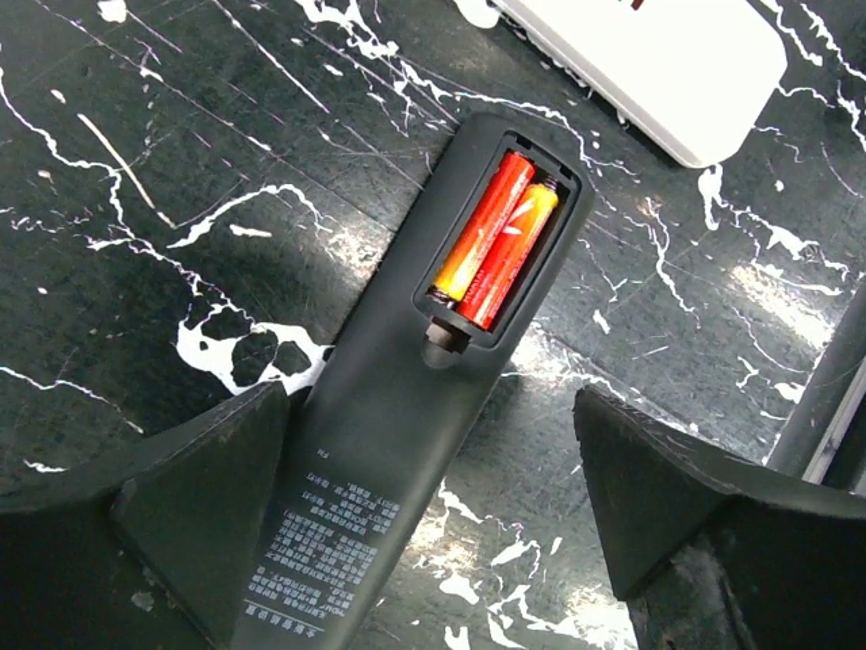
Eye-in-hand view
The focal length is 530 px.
[request] Is the gripper pointing at the white remote control tightly enough, meaning within 4cm? Return a boolean.
[reply] false
